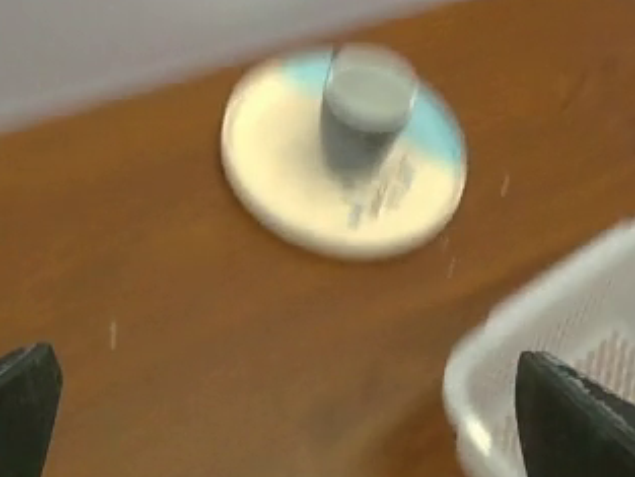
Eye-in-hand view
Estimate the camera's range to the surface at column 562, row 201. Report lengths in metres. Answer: 0.702
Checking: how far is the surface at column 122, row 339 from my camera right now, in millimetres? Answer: 551
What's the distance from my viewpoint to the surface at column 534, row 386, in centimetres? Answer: 13.4
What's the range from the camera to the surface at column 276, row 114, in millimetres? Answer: 675
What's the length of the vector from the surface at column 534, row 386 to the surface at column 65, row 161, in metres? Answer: 0.549
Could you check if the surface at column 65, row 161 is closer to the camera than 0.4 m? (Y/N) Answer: N
